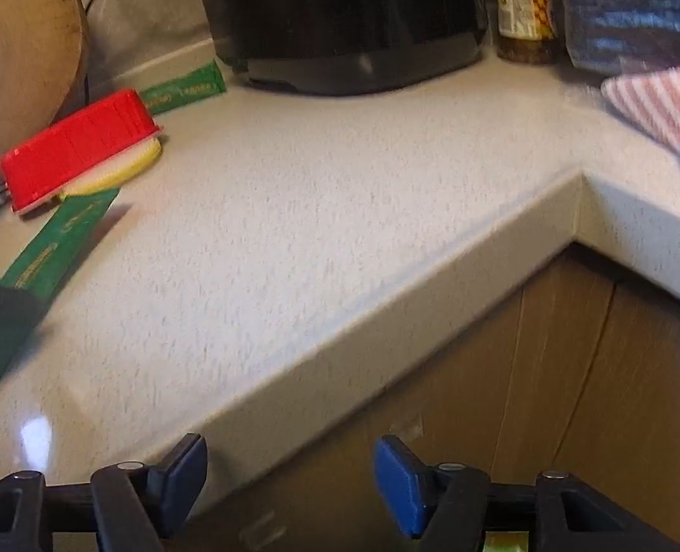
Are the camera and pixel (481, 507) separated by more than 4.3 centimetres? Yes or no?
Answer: Yes.
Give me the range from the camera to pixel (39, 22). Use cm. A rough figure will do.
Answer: 42 centimetres.
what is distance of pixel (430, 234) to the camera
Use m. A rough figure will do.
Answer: 0.28 metres.
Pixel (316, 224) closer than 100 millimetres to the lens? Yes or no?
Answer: No.
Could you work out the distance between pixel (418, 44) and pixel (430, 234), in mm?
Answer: 272 millimetres.
